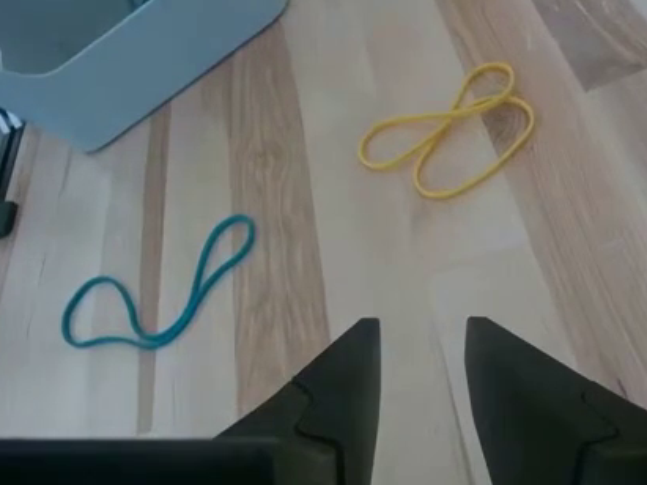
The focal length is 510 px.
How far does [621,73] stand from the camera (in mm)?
204

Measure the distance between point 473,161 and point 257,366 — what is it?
12.8 centimetres

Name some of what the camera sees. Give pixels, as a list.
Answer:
- yellow band [451, 133]

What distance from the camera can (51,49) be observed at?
0.42 m

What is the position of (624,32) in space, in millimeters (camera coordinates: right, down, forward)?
(133, -93, 212)

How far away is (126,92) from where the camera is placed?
1.073 feet

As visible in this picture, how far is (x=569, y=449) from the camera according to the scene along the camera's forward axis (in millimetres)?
58

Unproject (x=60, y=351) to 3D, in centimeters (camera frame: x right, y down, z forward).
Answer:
(-13.7, 5.7, 28.0)

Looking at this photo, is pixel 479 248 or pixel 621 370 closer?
pixel 621 370

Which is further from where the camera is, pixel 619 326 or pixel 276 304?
pixel 276 304

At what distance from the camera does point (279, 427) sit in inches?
2.42

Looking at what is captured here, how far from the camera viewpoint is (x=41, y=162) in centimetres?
38.1

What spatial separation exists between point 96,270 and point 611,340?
0.26 metres

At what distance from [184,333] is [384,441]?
0.11 meters

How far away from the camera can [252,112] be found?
0.988 ft

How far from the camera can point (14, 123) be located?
0.42 m

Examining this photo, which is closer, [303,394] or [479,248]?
[303,394]
